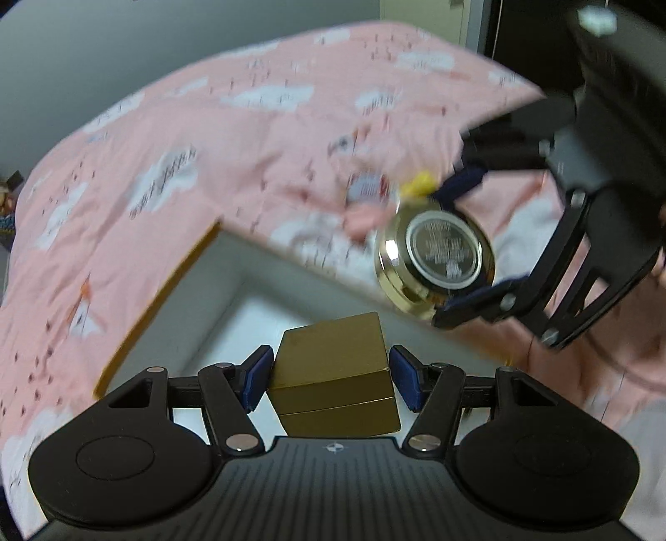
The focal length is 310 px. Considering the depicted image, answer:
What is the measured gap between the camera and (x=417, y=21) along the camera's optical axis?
5.702ft

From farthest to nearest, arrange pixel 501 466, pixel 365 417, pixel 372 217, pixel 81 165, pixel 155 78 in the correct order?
pixel 155 78
pixel 81 165
pixel 372 217
pixel 365 417
pixel 501 466

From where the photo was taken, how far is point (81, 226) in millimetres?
445

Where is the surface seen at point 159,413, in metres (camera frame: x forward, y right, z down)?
(0.065, -0.044, 0.034)

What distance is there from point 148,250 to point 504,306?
47.8cm

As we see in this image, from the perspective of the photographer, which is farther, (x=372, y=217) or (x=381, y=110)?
(x=381, y=110)

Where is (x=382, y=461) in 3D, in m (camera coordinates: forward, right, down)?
(0.055, 0.010, 0.037)

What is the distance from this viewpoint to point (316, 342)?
0.15 metres

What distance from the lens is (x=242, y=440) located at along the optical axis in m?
0.06

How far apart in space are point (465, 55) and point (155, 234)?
1.08 m

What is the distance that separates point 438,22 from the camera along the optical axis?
161.6 cm

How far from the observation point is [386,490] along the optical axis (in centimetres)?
4.7

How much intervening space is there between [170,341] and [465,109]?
743mm

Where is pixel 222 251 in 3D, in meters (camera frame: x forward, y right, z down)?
(0.312, -0.117, -0.027)

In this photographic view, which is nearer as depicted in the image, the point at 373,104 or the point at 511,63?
the point at 373,104

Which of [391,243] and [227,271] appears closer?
[391,243]

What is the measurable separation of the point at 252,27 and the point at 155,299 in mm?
2115

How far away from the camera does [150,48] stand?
120.4 centimetres

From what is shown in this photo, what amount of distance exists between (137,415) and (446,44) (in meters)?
1.26

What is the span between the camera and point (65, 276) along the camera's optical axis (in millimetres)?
400

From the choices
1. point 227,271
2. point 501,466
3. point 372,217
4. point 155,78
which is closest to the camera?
point 501,466

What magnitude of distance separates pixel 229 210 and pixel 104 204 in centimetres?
28.2

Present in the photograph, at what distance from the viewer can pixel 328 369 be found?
124 mm
